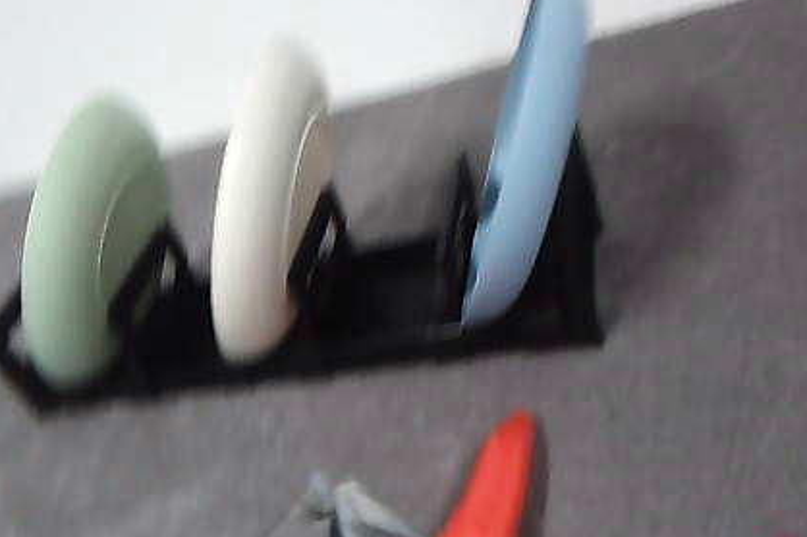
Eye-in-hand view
Is the shallow sage-green matte plate at (99,199) to the right of the tool center point of the end effector?
no
Does 200 mm of forward motion overshoot the shallow sage-green matte plate at (99,199), in terms of where the gripper's fingertips end up?
no
